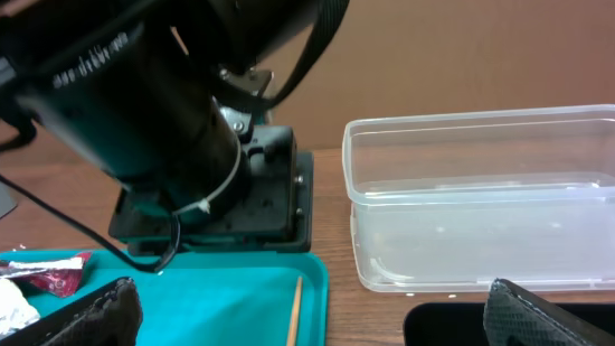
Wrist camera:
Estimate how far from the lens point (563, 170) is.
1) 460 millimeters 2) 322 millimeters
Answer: 1
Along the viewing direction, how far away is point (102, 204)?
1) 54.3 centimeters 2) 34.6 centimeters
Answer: 1
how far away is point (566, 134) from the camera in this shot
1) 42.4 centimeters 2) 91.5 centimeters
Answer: 1
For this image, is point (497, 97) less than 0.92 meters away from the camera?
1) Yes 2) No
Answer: 1
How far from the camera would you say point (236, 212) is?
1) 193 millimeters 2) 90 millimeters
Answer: 1
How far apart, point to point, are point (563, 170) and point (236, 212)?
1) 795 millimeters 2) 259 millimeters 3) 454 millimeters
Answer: 3
